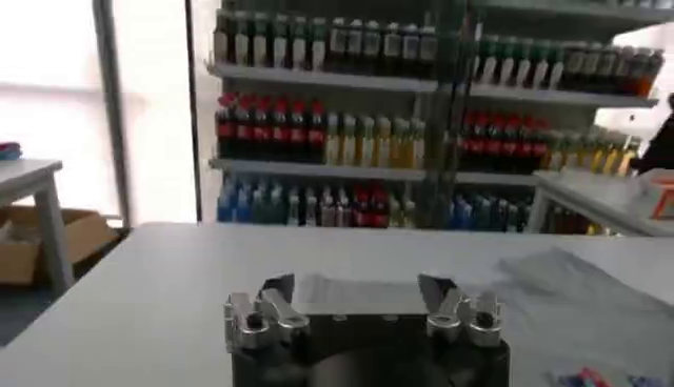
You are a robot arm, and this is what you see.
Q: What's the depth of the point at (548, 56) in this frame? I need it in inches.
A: 55.8 inches
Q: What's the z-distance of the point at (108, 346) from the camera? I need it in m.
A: 0.368 meters
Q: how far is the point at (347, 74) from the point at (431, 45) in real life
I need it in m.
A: 0.352 meters
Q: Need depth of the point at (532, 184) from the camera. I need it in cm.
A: 147.8 centimeters
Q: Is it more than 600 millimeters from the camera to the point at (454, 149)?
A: yes
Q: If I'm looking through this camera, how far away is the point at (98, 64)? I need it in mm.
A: 1843 millimeters
